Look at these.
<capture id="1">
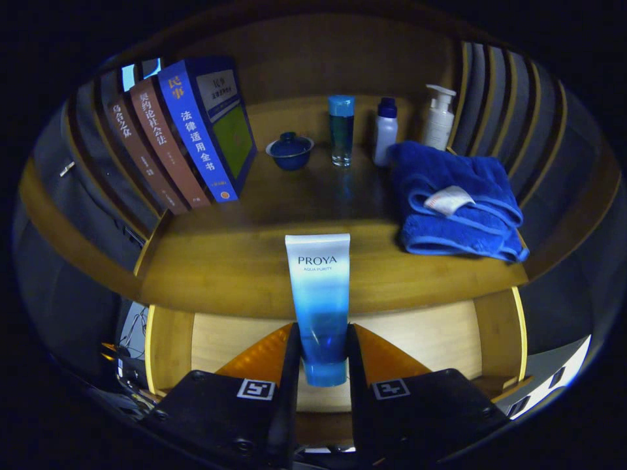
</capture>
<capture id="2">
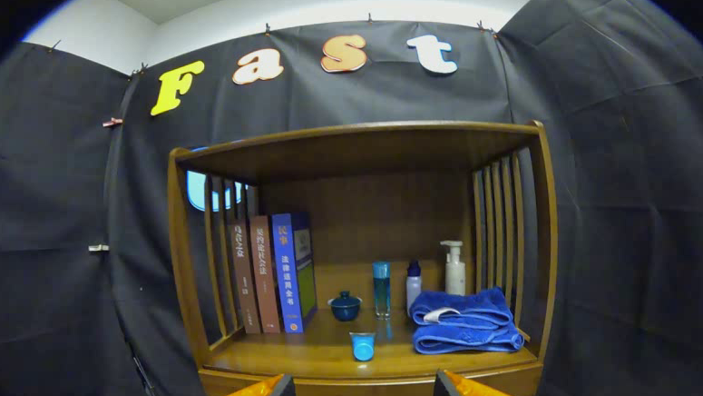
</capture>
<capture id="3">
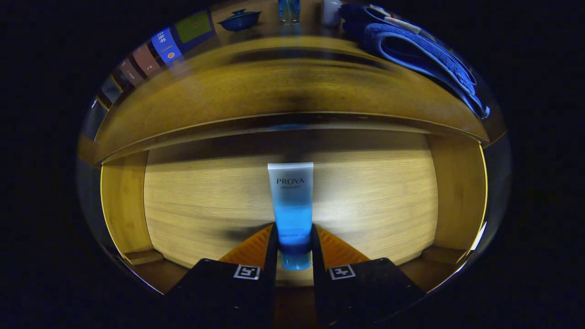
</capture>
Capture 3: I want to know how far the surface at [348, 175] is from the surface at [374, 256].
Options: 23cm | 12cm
12cm

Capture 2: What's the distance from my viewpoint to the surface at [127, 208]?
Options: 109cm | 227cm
109cm

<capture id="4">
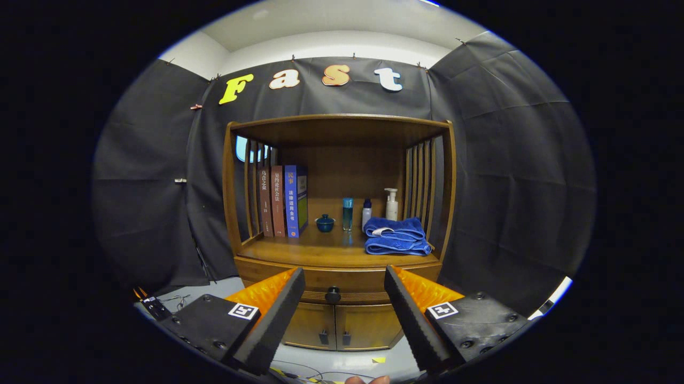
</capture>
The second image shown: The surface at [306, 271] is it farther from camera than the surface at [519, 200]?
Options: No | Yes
Yes

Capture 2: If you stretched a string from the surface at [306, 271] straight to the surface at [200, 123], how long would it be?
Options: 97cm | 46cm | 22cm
97cm

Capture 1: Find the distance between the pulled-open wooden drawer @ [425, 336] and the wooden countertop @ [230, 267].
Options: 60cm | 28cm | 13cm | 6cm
28cm

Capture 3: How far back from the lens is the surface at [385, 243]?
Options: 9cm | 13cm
13cm

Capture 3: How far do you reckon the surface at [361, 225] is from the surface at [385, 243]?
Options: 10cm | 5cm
5cm

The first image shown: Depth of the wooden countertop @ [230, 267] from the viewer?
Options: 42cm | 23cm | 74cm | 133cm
23cm

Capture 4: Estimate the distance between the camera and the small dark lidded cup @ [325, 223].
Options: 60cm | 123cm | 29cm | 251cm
60cm

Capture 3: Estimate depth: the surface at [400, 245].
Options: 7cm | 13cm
13cm

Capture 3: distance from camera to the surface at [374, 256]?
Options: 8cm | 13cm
13cm

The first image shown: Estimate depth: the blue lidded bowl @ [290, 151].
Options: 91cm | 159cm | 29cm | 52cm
29cm

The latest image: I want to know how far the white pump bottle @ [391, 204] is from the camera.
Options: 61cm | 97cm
61cm

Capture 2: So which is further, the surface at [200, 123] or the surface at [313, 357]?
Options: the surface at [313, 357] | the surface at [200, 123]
the surface at [200, 123]

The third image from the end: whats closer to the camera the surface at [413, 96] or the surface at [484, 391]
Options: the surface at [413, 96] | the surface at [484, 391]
the surface at [484, 391]

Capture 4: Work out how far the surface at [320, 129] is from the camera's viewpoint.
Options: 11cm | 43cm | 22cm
43cm

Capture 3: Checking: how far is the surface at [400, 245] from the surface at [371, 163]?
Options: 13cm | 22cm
13cm

